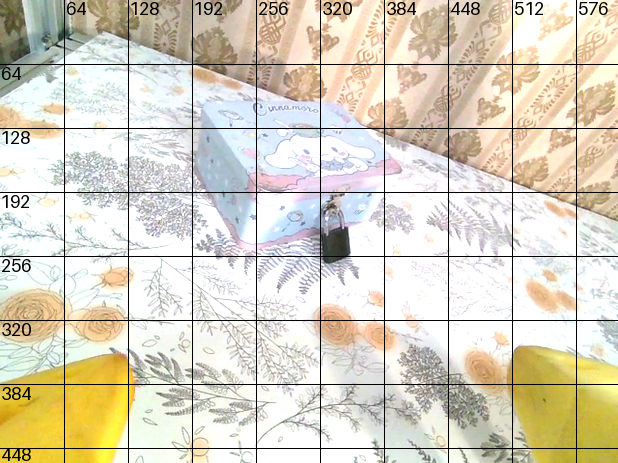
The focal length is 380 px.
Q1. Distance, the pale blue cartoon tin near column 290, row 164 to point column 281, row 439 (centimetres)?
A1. 21.1

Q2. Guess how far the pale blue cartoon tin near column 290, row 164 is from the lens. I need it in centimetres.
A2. 32.7

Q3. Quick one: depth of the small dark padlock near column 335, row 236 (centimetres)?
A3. 36.1

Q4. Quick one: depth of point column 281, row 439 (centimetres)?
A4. 24.2

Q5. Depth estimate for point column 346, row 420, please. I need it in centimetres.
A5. 26.6

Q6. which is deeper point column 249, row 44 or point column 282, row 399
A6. point column 249, row 44

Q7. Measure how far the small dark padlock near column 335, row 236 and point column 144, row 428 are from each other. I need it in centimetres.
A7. 21.7

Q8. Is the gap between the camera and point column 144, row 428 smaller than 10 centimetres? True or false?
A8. false

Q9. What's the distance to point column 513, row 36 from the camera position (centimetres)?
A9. 51.4

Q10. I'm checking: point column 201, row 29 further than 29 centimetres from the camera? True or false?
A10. true

